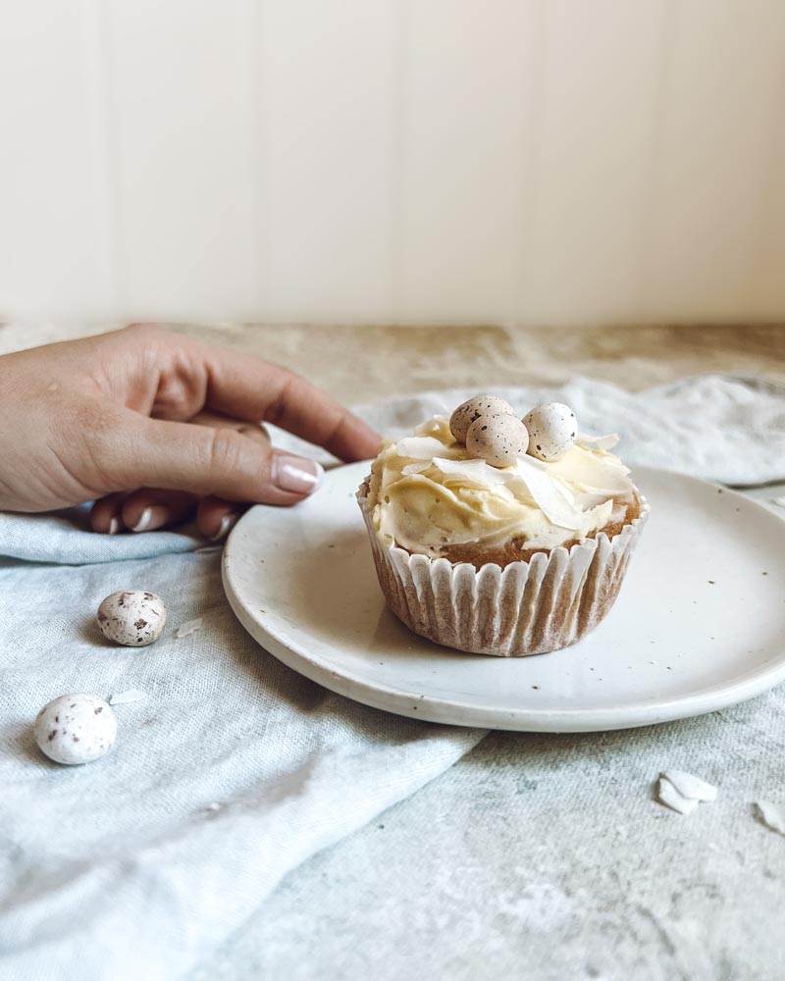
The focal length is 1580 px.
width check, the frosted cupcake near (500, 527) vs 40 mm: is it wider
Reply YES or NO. YES
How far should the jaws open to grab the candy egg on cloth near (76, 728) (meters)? Best guess: 0.016 m.
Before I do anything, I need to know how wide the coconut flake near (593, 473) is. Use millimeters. Something like 10 mm.
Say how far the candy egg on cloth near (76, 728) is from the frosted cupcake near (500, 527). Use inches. Estimated: 4.5 in.
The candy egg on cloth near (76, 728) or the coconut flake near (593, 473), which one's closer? The candy egg on cloth, it seems.
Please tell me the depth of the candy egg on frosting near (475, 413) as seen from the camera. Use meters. It's about 0.411 m away.
